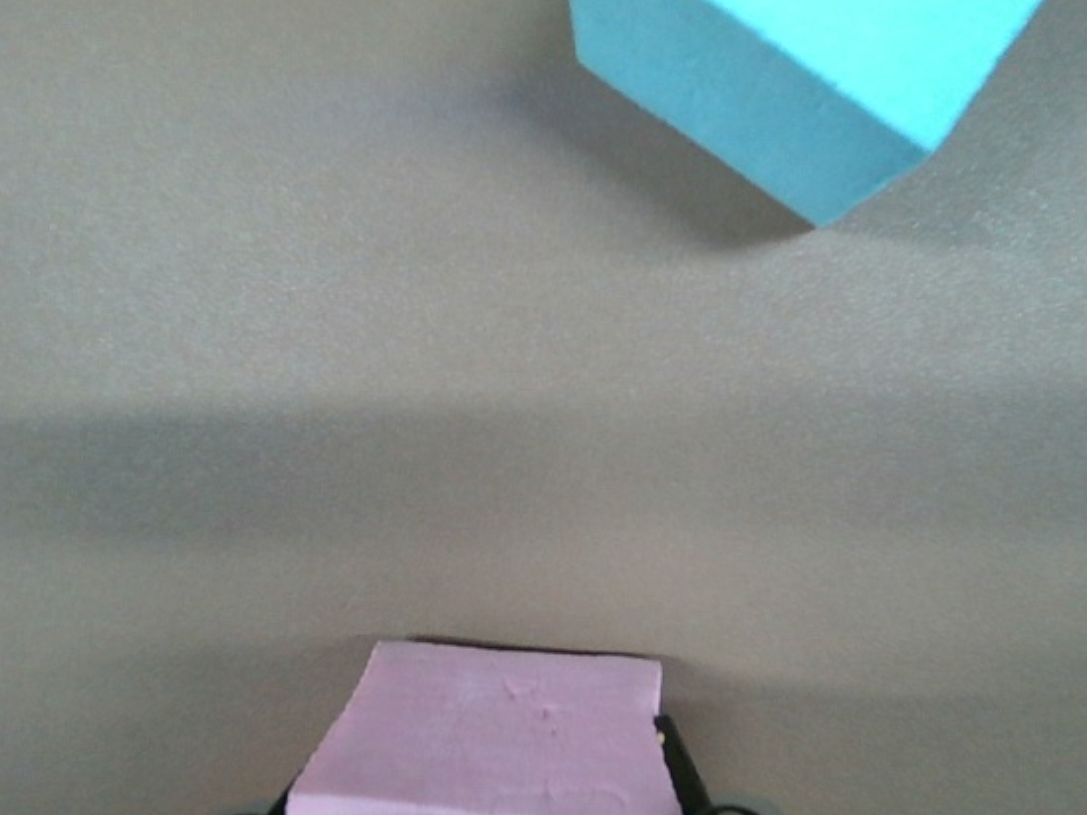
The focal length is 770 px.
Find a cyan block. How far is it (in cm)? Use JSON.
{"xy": [822, 92], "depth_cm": 10.2}
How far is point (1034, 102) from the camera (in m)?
0.151
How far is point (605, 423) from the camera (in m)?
0.166
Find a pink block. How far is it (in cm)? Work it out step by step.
Location: (486, 796)
Edges: (292, 791), (671, 791)
Span in pixels = 671 - 292 = 379 px
True span ≈ 5.9 cm
Depth = focal length × true span / span in pixels = 770 × 5.9 / 379 = 12.0 cm
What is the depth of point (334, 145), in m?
0.163
